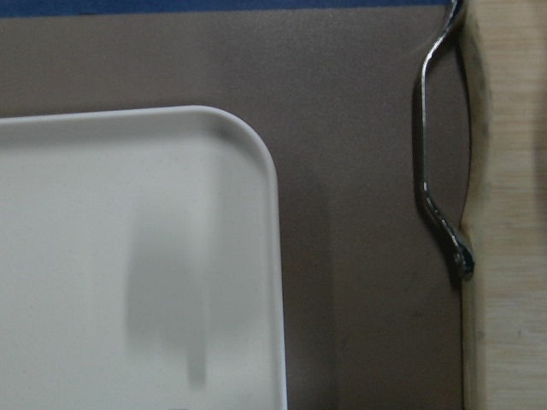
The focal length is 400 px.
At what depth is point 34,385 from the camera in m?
0.178

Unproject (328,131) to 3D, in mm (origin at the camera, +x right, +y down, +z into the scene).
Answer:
(24, -32, 172)

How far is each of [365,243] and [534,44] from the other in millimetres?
100

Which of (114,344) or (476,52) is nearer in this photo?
(476,52)

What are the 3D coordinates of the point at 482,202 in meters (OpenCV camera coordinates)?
(0.080, -0.001, 0.152)

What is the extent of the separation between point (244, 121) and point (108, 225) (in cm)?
7.7

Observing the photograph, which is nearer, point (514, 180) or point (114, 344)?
point (514, 180)

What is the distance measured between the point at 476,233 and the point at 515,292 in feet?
0.085

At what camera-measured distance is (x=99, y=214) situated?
0.583ft

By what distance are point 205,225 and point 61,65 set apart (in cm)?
10.1

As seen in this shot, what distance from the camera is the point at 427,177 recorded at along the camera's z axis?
0.166m

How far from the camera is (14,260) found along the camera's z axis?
0.181 m

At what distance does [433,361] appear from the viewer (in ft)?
0.545

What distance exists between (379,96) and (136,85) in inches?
4.29

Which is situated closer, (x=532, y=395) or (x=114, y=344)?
(x=532, y=395)

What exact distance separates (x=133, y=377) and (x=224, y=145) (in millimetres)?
110

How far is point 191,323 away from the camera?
0.576 ft

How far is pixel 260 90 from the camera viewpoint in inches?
6.90

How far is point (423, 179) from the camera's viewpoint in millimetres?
166

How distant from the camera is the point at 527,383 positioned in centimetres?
14.8

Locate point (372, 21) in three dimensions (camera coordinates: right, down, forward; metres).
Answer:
(0.042, -0.079, 0.172)
